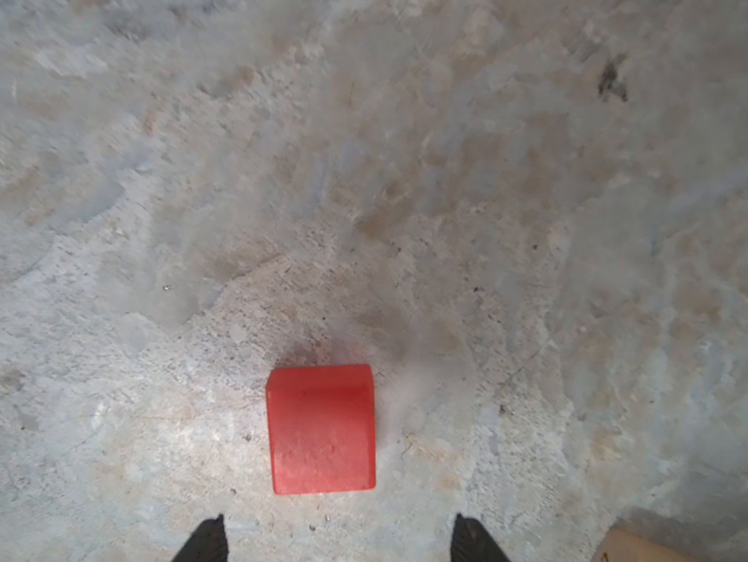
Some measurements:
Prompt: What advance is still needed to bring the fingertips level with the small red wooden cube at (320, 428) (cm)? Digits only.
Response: 2.9

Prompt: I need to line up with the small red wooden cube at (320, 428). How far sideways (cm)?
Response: left: 0.3

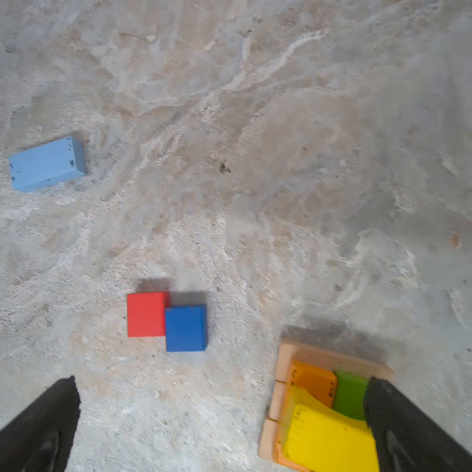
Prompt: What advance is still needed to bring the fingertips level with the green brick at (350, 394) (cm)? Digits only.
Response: 6.0

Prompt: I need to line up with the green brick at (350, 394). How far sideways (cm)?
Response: right: 8.4

